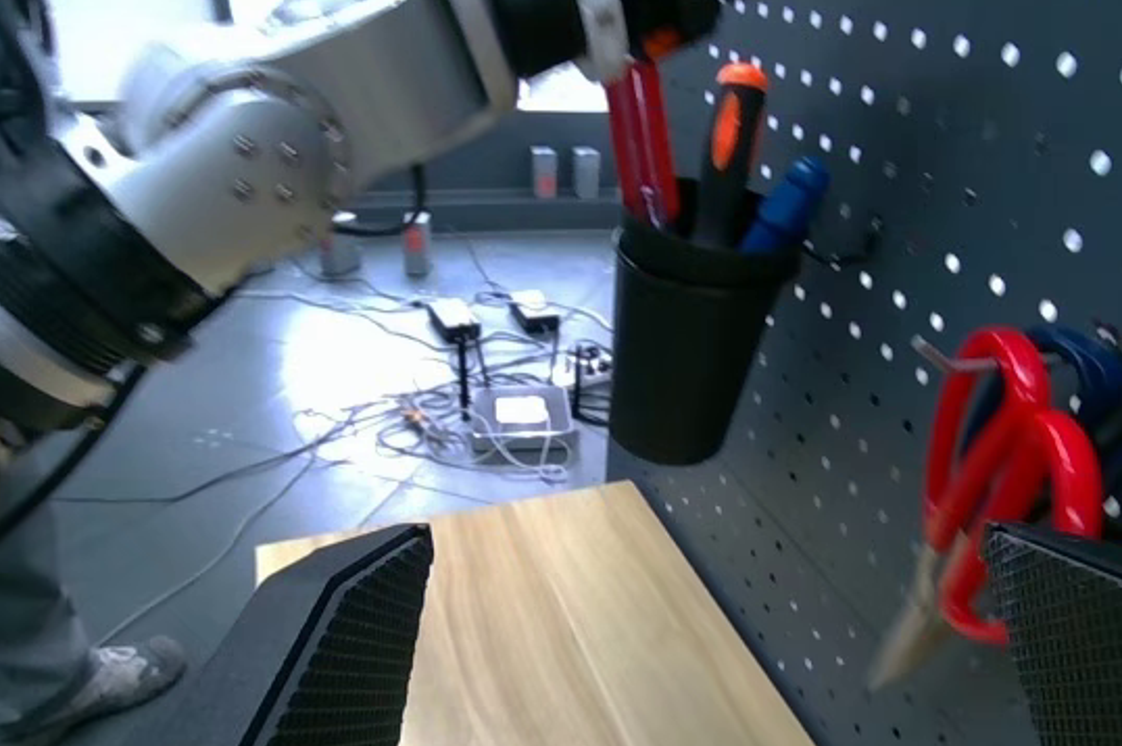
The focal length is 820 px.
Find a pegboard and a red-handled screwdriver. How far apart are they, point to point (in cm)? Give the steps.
Pegboard: pixel (1066, 144), depth ≈ 23.3 cm
Red-handled screwdriver: pixel (743, 86), depth ≈ 29.8 cm
Offset in the image plane ≈ 9.6 cm
Depth offset = 29.8 − 23.3 = 6.5 cm
Total distance = √(offset in the image plane² + depth offset²) = √(9.6² + 6.5²) = 11.6 cm
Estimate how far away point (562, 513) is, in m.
0.626
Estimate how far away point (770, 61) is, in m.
0.363
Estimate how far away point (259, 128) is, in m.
0.211
